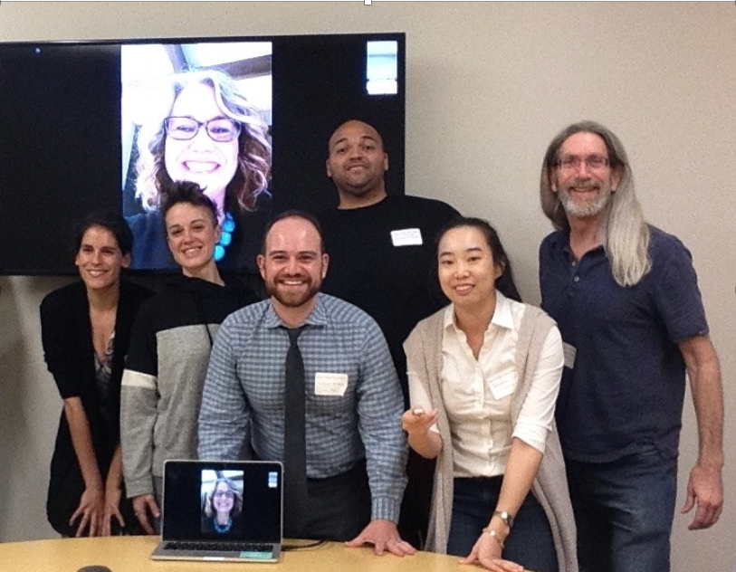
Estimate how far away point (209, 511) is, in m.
1.934
